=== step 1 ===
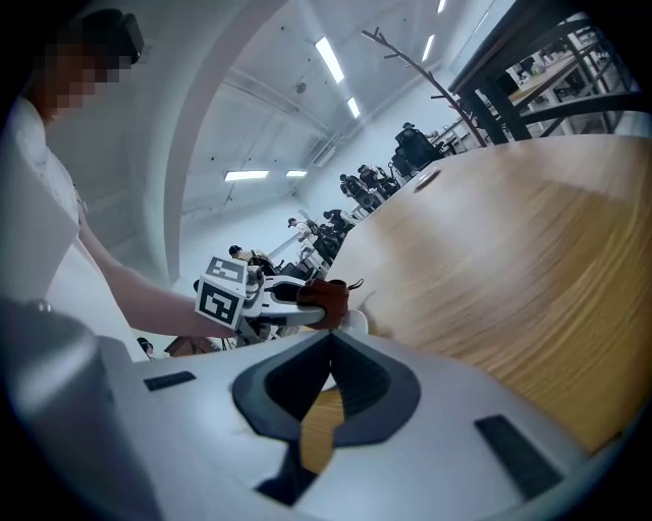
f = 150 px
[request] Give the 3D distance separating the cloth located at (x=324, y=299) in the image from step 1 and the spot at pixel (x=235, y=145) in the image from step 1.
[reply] 11.0ft.
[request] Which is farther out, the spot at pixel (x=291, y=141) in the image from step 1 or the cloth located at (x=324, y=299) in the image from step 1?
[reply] The spot at pixel (x=291, y=141) in the image from step 1.
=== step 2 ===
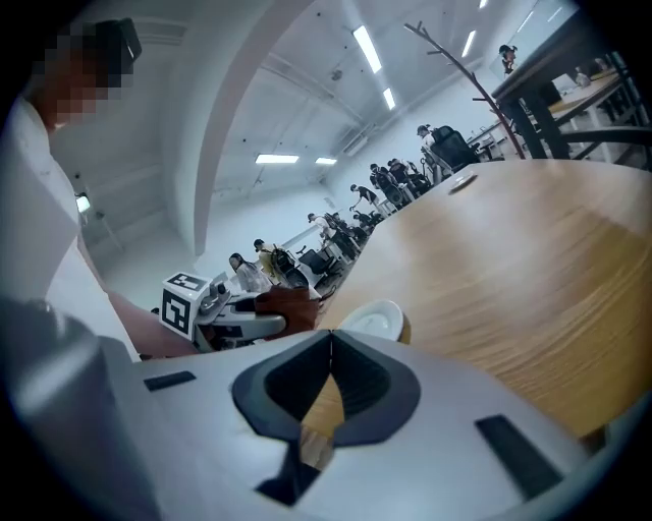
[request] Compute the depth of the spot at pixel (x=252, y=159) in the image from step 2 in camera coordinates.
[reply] 8.6ft.
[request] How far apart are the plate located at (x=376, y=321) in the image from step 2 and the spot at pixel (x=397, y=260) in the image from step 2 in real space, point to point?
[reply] 0.7ft.
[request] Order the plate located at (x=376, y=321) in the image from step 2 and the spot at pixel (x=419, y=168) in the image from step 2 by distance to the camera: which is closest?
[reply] The plate located at (x=376, y=321) in the image from step 2.
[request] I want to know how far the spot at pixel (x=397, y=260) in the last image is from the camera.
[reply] 1.3ft.
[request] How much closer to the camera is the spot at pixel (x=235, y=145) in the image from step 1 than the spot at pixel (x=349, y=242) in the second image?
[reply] 5.0ft.
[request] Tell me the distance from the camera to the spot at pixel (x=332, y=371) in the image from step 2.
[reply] 0.3ft.
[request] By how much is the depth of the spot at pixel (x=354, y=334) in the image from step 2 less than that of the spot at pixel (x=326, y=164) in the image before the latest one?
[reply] 14.3ft.
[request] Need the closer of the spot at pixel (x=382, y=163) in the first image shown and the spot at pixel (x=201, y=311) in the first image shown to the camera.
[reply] The spot at pixel (x=201, y=311) in the first image shown.
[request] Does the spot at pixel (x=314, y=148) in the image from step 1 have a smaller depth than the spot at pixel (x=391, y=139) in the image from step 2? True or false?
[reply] False.
